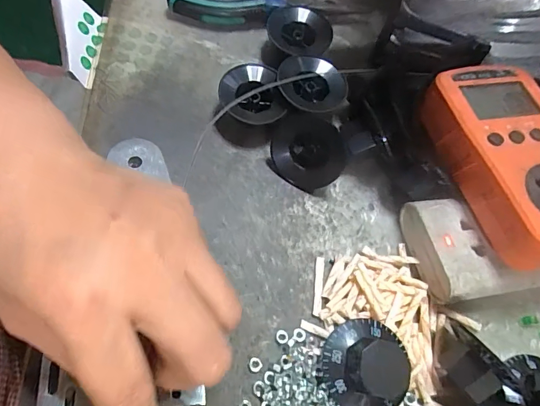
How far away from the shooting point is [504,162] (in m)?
0.234

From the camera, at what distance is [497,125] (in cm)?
24.8

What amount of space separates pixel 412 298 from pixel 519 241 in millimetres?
64

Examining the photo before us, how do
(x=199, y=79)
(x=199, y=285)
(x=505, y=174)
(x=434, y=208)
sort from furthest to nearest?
1. (x=199, y=79)
2. (x=434, y=208)
3. (x=505, y=174)
4. (x=199, y=285)

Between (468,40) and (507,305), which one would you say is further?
(468,40)

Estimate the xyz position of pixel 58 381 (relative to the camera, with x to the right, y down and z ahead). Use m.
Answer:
(-0.098, 0.082, 0.180)

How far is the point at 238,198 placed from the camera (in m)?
0.263

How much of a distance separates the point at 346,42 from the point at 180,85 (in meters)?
0.146

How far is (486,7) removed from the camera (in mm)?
285

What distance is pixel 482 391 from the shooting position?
8.47 inches

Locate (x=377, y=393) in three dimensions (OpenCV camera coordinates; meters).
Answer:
(0.051, 0.092, 0.201)

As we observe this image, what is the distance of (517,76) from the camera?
0.273 m

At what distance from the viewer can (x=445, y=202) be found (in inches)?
10.25

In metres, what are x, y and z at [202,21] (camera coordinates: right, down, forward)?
(-0.054, -0.142, 0.310)

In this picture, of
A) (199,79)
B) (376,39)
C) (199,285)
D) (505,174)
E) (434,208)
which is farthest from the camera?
(376,39)

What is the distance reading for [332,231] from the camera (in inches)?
10.55

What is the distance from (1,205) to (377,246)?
0.695ft

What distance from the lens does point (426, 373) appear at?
23.4cm

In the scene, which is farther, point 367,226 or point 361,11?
point 361,11

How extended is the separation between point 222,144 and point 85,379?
7.19 inches

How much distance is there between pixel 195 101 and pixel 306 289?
15.1 centimetres

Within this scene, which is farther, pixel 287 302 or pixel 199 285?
pixel 287 302

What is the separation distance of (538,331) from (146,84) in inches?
11.94
